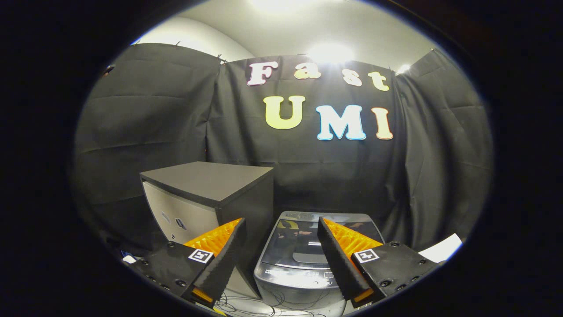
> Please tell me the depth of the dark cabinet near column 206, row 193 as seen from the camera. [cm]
23.0
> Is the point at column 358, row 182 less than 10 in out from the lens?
no
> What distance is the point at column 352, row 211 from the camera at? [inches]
37.6
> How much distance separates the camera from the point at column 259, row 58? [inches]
38.7
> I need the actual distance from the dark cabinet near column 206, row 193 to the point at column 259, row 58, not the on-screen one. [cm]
143.0
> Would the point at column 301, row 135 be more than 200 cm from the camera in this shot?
no
